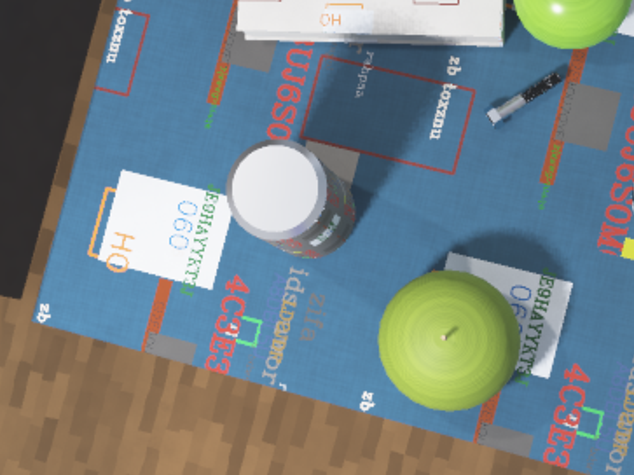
The bolt seen at (x=521, y=100) sits 1071 mm from the camera.
The actual distance between the bolt seen at (x=521, y=100) and the spot at pixel (x=596, y=51) is close to 52 mm.
From the viewpoint of this photo, the spot at pixel (x=381, y=360) is 1037 mm away.
The depth of the spot at pixel (x=301, y=0) is 1074 mm.
Looking at the spot at pixel (x=596, y=51) and the spot at pixel (x=67, y=151), the one further back is the spot at pixel (x=67, y=151).
Between the spot at pixel (x=103, y=0) and the spot at pixel (x=594, y=20), the nearer to the camera turns out to be the spot at pixel (x=594, y=20).
The camera sees the spot at pixel (x=367, y=203) at a depth of 1088 mm.
